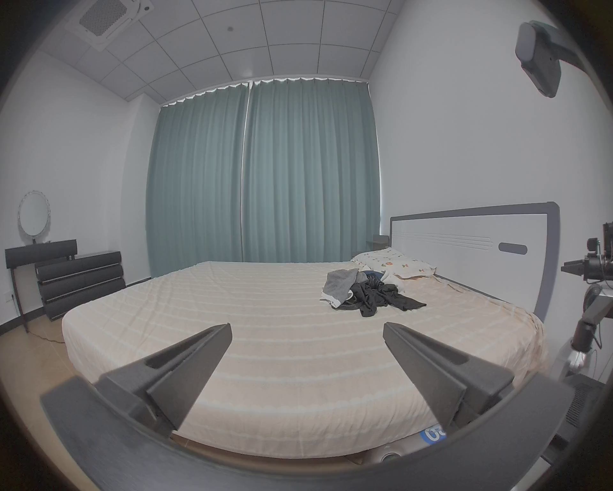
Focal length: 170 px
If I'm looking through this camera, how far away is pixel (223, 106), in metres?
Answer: 1.75 meters.
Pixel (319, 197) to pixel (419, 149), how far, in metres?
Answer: It's about 1.16 meters.
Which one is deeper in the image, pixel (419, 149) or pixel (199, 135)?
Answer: Pixel (199, 135), by depth.
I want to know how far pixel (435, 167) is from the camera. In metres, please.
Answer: That's 0.92 meters.
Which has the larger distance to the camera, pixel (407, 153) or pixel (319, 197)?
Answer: Farther: pixel (319, 197)
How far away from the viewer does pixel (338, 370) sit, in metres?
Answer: I'd say 0.34 meters.
